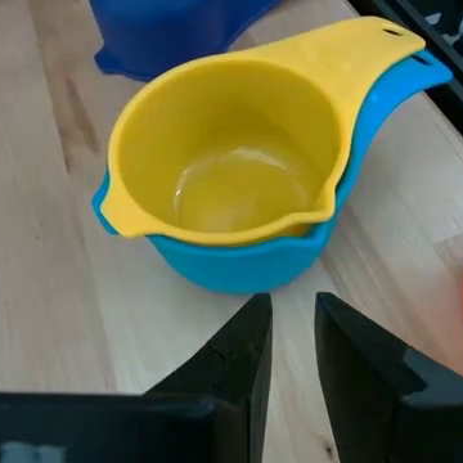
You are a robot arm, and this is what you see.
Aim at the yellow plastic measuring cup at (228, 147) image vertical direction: up
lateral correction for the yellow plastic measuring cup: left: 21 millimeters
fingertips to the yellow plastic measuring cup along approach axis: 91 millimeters
